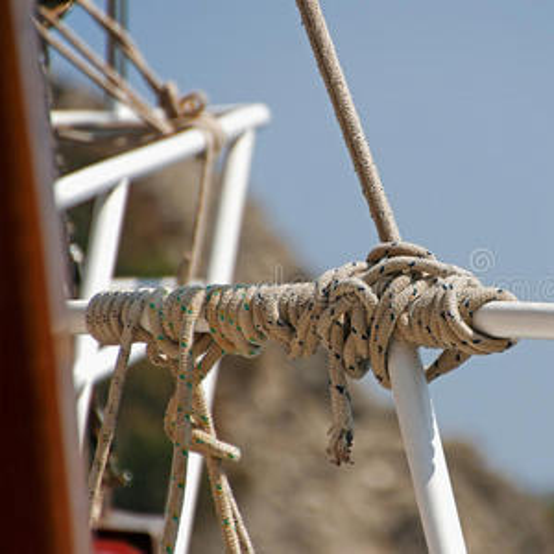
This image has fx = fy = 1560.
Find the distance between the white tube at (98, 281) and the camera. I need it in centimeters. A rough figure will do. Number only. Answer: 144
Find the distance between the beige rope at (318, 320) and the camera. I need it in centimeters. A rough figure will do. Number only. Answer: 100
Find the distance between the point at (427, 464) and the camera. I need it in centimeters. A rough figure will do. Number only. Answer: 98
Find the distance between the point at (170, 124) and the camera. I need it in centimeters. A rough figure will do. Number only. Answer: 163
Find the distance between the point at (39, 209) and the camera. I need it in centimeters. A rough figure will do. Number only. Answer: 58
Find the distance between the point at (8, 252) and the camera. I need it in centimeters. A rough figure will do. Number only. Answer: 58
